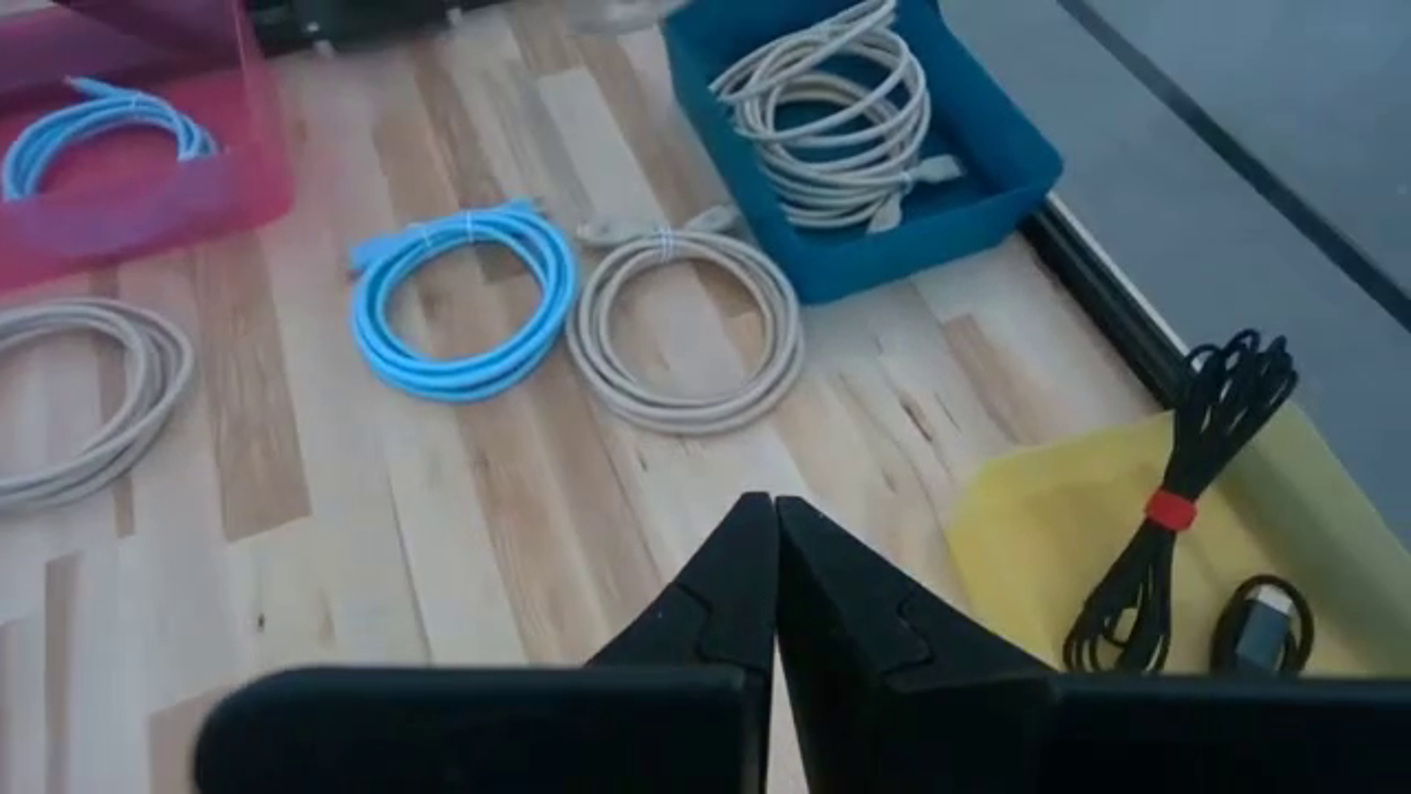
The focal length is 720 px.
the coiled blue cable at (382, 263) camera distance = 46.2 centimetres
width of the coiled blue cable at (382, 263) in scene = 14.0 centimetres
